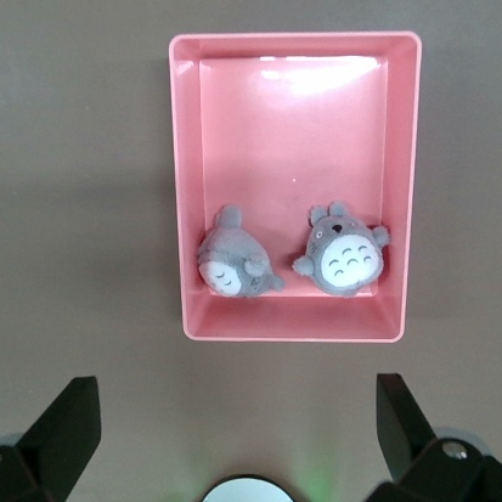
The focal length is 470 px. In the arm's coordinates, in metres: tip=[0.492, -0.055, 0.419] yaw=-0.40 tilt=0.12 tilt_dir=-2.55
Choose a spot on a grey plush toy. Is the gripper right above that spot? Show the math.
Grey plush toy: at (343, 259)
Spot straight below the gripper: (279, 186)
Gap right in the picture ~ 0.072 m
Gap up in the picture ~ -0.070 m
Picture right, in the arm's axes = (cos(yaw), sin(yaw)) = (cos(-0.40), sin(-0.40)) = (0.921, -0.389)
Picture up, in the arm's axes = (-sin(yaw), cos(yaw)) = (0.389, 0.921)
Move = gap right * picture right + gap up * picture up = 0.072 * (0.921, -0.389) + (-0.070) * (0.389, 0.921) = (0.039, -0.092) m
Target = tip + move = (0.492, -0.055) + (0.039, -0.092) = (0.531, -0.147) m
Distance to move = sqrt(0.039**2 + (-0.092)**2) = 0.100 m
Lined up (within 0.02 m)? 0.100 >= 0.02, so no
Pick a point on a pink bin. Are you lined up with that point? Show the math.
Pink bin: at (294, 122)
Spot straight below the gripper: (279, 186)
Gap right in the picture ~ 0.018 m
Gap up in the picture ~ 0.077 m
Picture right, in the arm's axes = (cos(yaw), sin(yaw)) = (cos(-0.40), sin(-0.40)) = (0.921, -0.389)
Picture up, in the arm's axes = (-sin(yaw), cos(yaw)) = (0.389, 0.921)
Move = gap right * picture right + gap up * picture up = 0.018 * (0.921, -0.389) + 0.077 * (0.389, 0.921) = (0.047, 0.064) m
Target = tip + move = (0.492, -0.055) + (0.047, 0.064) = (0.539, 0.009) m
Distance to move = sqrt(0.047**2 + 0.064**2) = 0.079 m
Lined up (within 0.02 m)? 0.079 >= 0.02, so no
